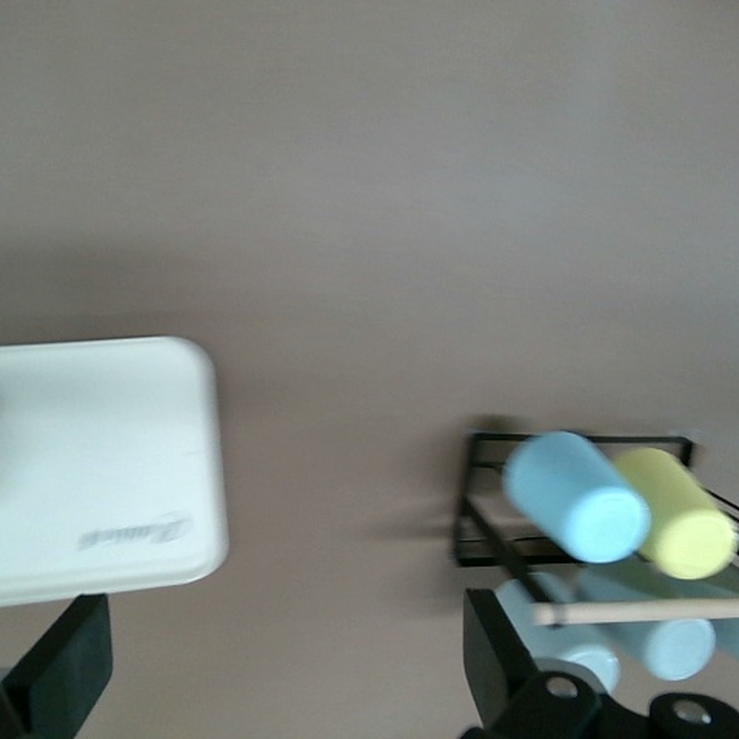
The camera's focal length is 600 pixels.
The straight-line distance between the gripper tips and the yellow cup at column 690, row 542 is 368 mm.
From the fingertips, the distance to the light blue cup at column 558, row 478 comes to 320 mm.
